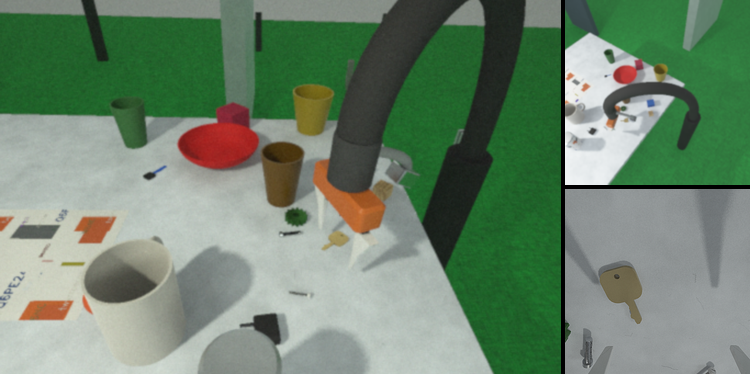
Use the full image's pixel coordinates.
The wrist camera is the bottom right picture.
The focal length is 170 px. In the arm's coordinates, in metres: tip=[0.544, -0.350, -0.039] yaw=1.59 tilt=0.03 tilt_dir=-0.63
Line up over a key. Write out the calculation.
Key: at (623, 288)
Spot straight below the gripper: (670, 319)
Gap right in the image ≈ -0.035 m
Gap up in the image ≈ 0.032 m
Image right, in the arm's axes = (cos(yaw), sin(yaw)) = (cos(1.59), sin(1.59)) = (-0.019, 1.000)
Image up, in the arm's axes = (-sin(yaw), cos(yaw)) = (-1.000, -0.019)
Move = gap right × image right + gap up × image up = -0.035 × (-0.019, 1.000) + 0.032 × (-1.000, -0.019) = (-0.031, -0.036) m
New position = tip + move = (0.544, -0.350) + (-0.031, -0.036) = (0.513, -0.386) m
Distance to move = √((-0.031)² + (-0.036)²) = 0.048 m
Already lined up (within 0.02 m)? 0.048 ≥ 0.02, so no
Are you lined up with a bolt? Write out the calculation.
Bolt: at (709, 372)
Spot straight below the gripper: (670, 319)
Gap right in the image ≈ 0.040 m
Gap up in the image ≈ -0.060 m
Image right, in the arm's axes = (cos(yaw), sin(yaw)) = (cos(1.59), sin(1.59)) = (-0.019, 1.000)
Image up, in the arm's axes = (-sin(yaw), cos(yaw)) = (-1.000, -0.019)
Move = gap right × image right + gap up × image up = 0.040 × (-0.019, 1.000) + (-0.060) × (-1.000, -0.019) = (0.059, 0.041) m
New position = tip + move = (0.544, -0.350) + (0.059, 0.041) = (0.603, -0.309) m
Distance to move = √(0.059² + 0.041²) = 0.072 m
Lined up (within 0.02 m)? 0.072 ≥ 0.02, so no
